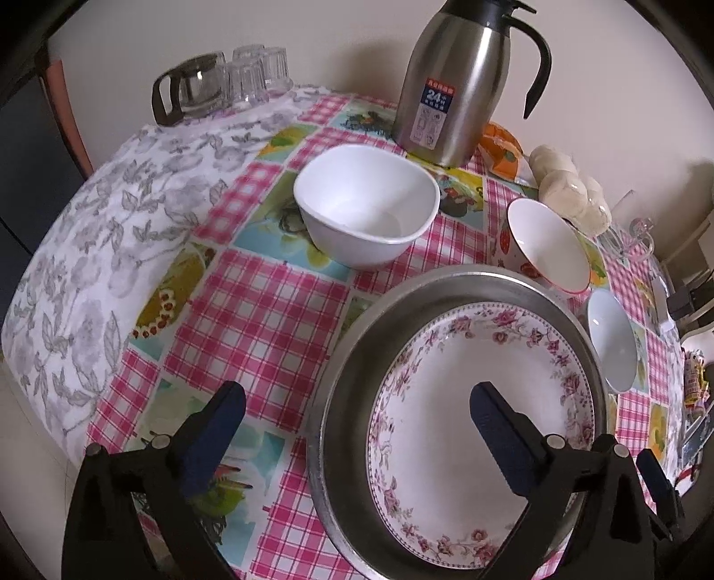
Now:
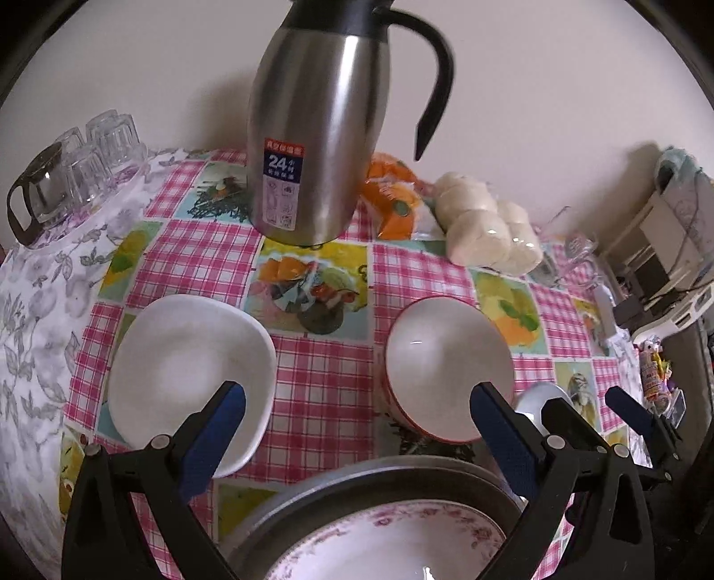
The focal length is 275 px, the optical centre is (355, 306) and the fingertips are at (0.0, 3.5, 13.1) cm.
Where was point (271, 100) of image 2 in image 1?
[431, 55]
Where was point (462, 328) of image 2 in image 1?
[553, 234]
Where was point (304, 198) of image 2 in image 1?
[446, 126]
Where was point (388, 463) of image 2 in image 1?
[518, 278]
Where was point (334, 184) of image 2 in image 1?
[466, 124]
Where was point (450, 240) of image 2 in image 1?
[542, 189]
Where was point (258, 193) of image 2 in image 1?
[409, 118]
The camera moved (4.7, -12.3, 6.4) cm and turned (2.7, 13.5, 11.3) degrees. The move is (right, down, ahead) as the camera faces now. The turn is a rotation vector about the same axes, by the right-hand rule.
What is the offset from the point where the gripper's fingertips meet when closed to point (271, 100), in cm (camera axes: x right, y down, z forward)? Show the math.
Match in image 1: (431, 55)
Lens distortion: too large to triangulate
Depth by eye ≈ 15.8 cm
Right of the camera ≈ -6.5 cm
Down from the camera ≈ -15.7 cm
Offset = (right, down, depth) - fingertips = (-6.5, -15.7, 15.8) - (0.0, 3.5, 13.1) = (-6.5, -19.2, 2.7) cm
Is that point where the fingertips would close? no
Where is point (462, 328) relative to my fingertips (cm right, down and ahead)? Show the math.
Match in image 1: (553, 234)
Lens distortion: too large to triangulate
Depth by eye ≈ 22.0 cm
Right of the camera ≈ 9.0 cm
Down from the camera ≈ 1.8 cm
Offset = (right, down, depth) - fingertips = (9.0, 1.8, 22.0) - (0.0, 3.5, 13.1) = (9.0, -1.7, 8.9) cm
Is that point where the fingertips would close? no
